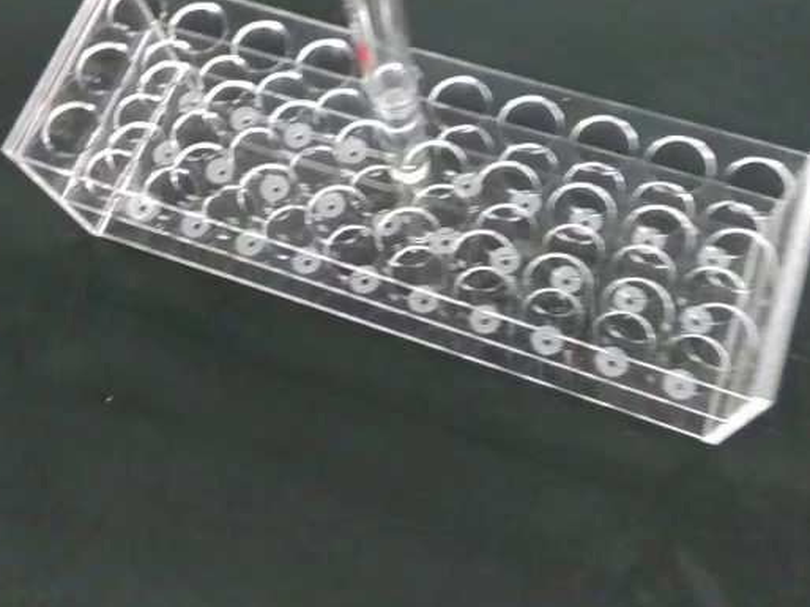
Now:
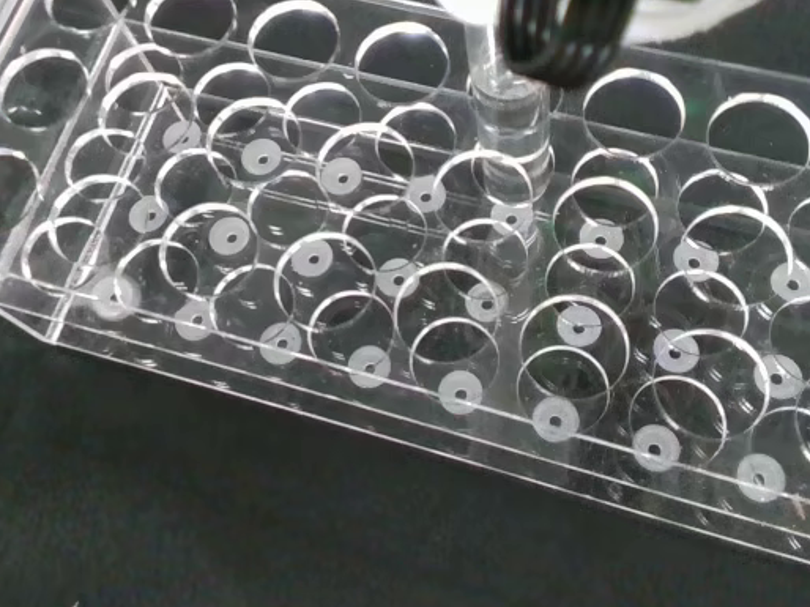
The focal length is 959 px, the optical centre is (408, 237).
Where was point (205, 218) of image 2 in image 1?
[203, 156]
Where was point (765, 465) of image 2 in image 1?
[550, 333]
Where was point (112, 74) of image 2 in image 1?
[147, 59]
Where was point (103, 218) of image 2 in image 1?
[138, 151]
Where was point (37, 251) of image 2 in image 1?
[94, 170]
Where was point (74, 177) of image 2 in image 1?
[121, 124]
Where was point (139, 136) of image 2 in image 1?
[163, 100]
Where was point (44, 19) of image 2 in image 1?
[107, 23]
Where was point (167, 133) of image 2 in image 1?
[181, 99]
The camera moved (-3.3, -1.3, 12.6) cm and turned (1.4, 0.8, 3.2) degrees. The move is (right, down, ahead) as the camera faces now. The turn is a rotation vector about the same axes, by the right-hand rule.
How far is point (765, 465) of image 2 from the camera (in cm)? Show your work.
In image 1: (550, 333)
Lens distortion: small
Without the rotation = (550, 333) rotated by (-1.4, -0.8, -3.2) degrees = (542, 349)
Disparity in x = 542 − 765 = -223 px
Pixels from centre = 542 − 408 = 134 px
Depth = (focal length × move right − pixels from centre × move ahead) / disparity = (959 × (-3.3) − 134 × 12.6) / (-223) = (-3164.7 − 1688.4) / (-223) = -4853.1 / (-223) = 21.8 cm
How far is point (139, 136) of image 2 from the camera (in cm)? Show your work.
In image 1: (163, 100)
Lens distortion: small
Without the rotation = (163, 100) rotated by (-1.4, -0.8, -3.2) degrees = (143, 138)
Disparity in x = 143 − 139 = 4 px, too small to triangulate
Depth ≈ 26.4 cm
